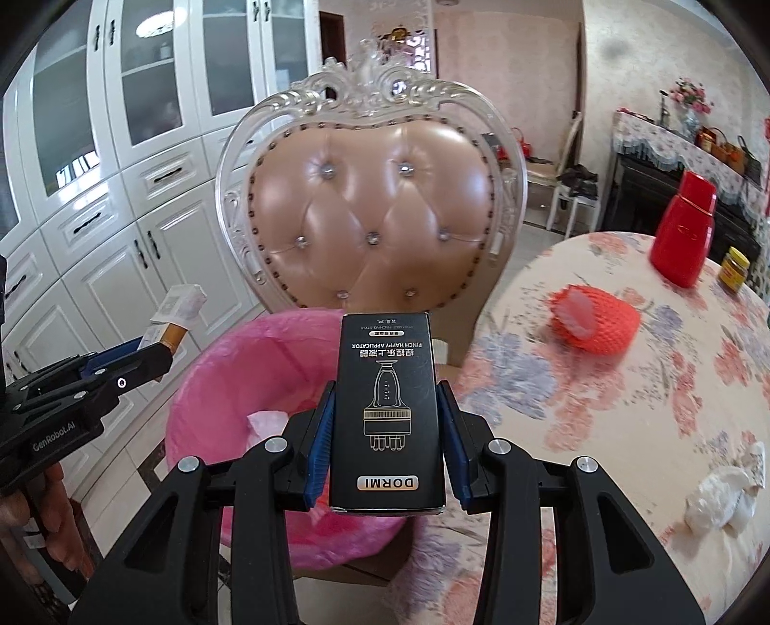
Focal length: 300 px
What gripper opening do I need for the black box (cm)?
3.7 centimetres
I need to know which is nearer the camera, the pink trash bag or the black box.
the black box
